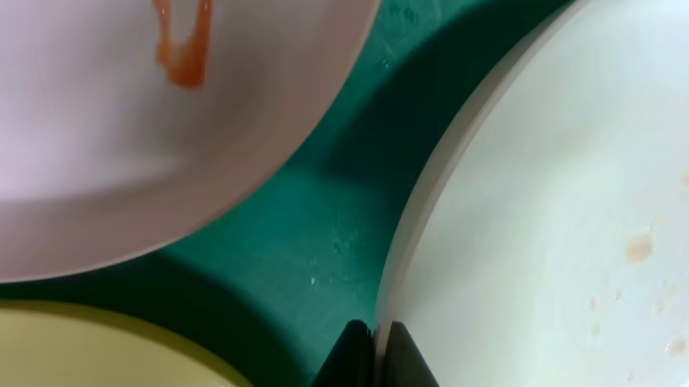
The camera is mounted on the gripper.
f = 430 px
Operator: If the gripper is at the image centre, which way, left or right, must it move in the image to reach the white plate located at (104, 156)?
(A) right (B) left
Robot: (B)
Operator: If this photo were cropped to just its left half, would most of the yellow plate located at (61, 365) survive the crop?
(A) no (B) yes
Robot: (B)
